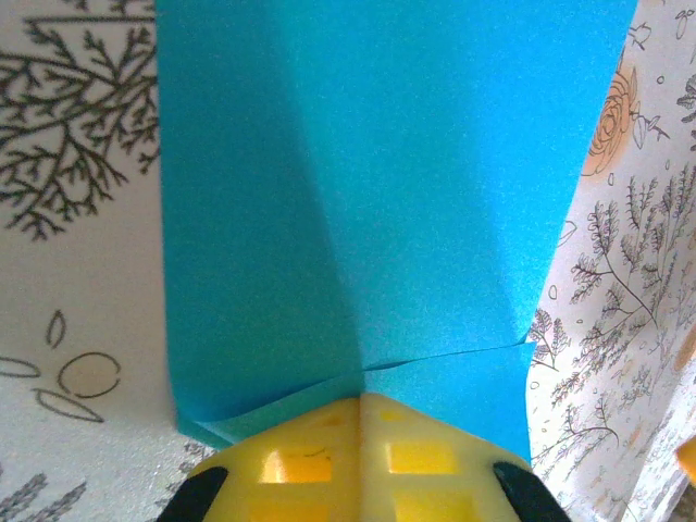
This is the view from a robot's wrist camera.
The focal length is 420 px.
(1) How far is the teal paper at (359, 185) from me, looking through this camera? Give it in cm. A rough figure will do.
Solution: 7
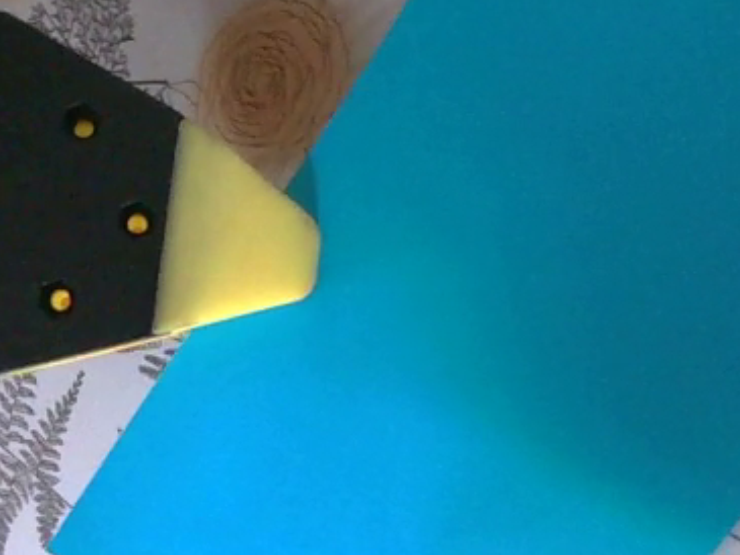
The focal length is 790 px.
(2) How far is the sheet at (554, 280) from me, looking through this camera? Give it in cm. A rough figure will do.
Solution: 14
